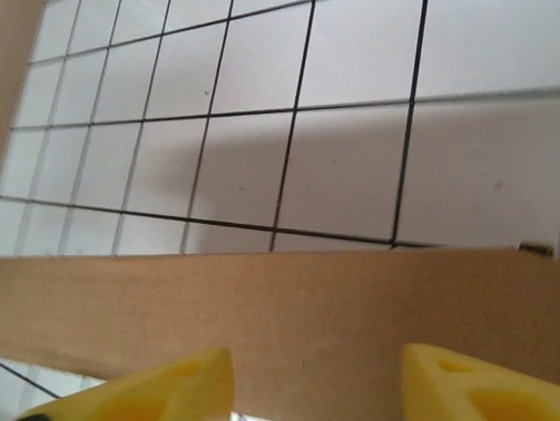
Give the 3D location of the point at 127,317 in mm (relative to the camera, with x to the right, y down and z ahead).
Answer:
(-59, 42, 174)

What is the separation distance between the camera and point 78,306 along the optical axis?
19.6 centimetres

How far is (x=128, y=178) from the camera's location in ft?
1.559

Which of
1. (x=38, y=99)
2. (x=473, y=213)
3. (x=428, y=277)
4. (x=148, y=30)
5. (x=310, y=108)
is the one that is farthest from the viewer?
(x=38, y=99)

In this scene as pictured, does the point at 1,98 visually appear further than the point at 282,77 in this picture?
Yes

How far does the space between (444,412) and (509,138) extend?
0.240 meters

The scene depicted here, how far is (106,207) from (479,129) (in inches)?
15.13

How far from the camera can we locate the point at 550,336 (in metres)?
0.105

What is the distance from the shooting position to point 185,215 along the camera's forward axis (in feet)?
1.353

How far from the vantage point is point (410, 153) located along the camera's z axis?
0.970ft

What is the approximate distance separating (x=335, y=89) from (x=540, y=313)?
0.869ft

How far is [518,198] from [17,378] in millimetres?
555

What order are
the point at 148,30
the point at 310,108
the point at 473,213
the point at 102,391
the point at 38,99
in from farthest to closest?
the point at 38,99, the point at 148,30, the point at 310,108, the point at 473,213, the point at 102,391

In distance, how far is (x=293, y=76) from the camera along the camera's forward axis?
1.212ft

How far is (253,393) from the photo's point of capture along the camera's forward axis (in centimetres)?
13.2

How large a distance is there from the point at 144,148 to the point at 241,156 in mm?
137

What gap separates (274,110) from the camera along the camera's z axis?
0.375 meters

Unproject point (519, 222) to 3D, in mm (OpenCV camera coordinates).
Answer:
(140, 7, 248)

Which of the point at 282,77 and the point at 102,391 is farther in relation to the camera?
the point at 282,77

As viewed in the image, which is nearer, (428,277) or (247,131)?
(428,277)

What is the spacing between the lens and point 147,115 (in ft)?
1.566

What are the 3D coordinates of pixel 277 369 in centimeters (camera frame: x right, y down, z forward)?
(-0.1, 4.7, 13.0)

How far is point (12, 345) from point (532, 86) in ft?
1.034
